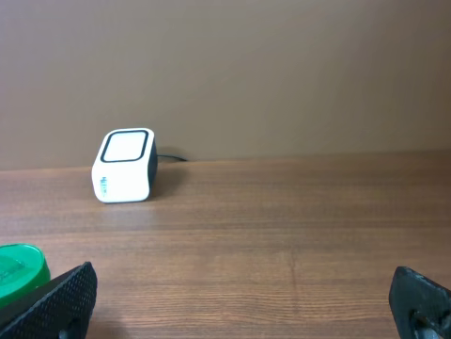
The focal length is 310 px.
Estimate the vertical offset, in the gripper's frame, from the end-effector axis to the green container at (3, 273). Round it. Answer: down: 11 centimeters
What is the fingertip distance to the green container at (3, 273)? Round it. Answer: approx 25 centimeters
